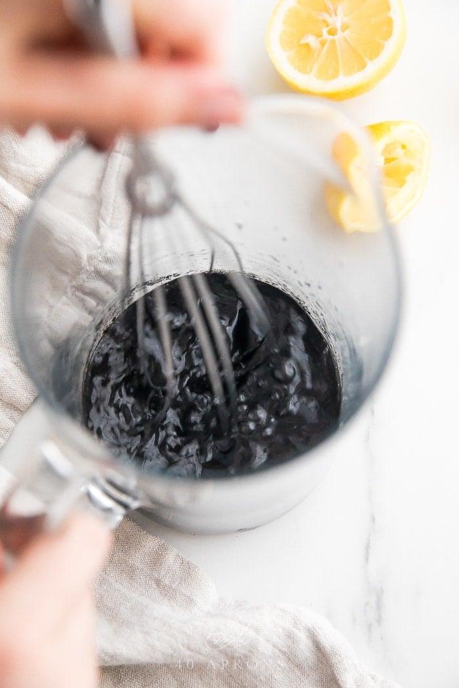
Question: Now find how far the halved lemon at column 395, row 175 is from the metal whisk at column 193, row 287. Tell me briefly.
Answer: 107 mm

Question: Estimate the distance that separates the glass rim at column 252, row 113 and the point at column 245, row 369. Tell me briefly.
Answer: It comes to 103 mm.

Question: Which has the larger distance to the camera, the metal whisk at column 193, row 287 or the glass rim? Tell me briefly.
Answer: the metal whisk

